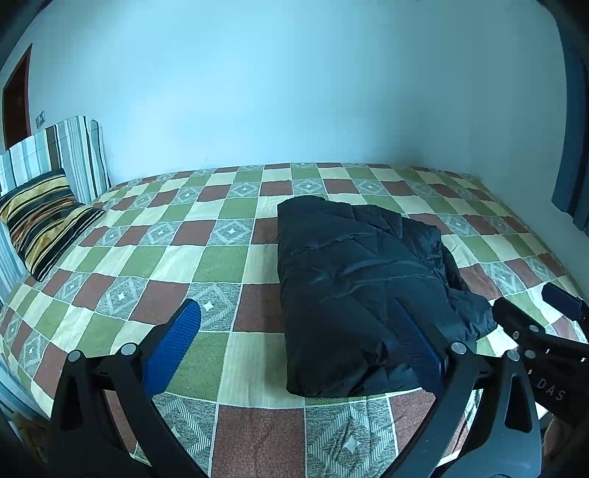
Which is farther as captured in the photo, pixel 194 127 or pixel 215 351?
pixel 194 127

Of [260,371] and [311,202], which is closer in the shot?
[260,371]

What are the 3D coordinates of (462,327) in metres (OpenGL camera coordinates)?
(0.177, -0.094, -0.175)

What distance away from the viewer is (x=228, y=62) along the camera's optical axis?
2.128ft

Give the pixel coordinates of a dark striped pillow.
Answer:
[41, 221]

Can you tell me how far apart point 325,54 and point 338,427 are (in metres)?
0.997

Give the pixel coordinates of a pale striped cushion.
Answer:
[74, 154]

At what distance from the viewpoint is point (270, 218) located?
54.9 centimetres

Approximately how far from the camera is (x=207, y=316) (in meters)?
0.317

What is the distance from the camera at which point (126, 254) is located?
438mm

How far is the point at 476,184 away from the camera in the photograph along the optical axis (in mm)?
740

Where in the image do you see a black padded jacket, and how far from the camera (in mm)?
(353,279), 248 mm

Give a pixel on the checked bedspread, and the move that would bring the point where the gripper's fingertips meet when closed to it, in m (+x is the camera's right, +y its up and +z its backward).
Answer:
(166, 257), offset (-0.274, -0.010, -0.301)

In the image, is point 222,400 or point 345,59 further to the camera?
point 345,59

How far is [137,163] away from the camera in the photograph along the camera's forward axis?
858 millimetres

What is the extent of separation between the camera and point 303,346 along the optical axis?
0.201 meters

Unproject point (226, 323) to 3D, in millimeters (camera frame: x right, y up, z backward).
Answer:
(-99, -126, -303)

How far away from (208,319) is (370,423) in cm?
26.4

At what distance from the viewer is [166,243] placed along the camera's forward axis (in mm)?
473

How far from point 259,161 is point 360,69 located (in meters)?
0.556

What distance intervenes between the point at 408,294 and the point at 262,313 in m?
0.207
